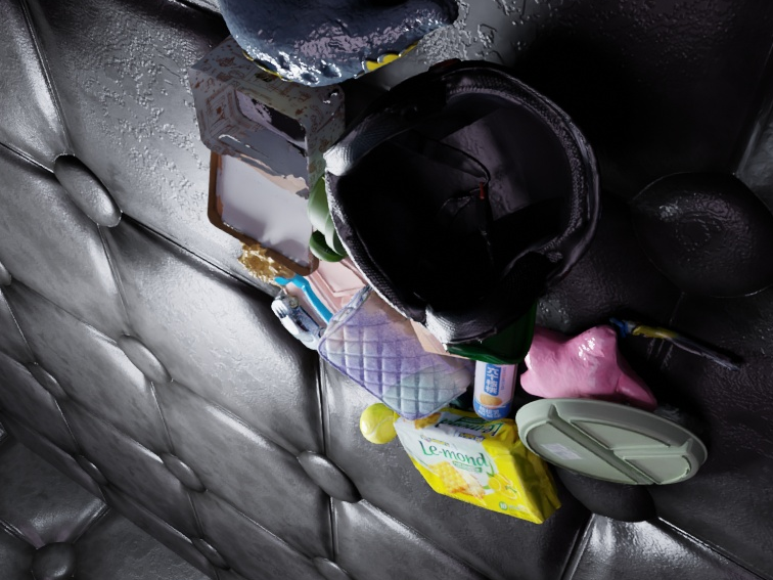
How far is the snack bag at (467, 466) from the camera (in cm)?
133.8
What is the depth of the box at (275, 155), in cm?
116.2
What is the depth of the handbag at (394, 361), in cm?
127.0
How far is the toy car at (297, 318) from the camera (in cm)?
140.7
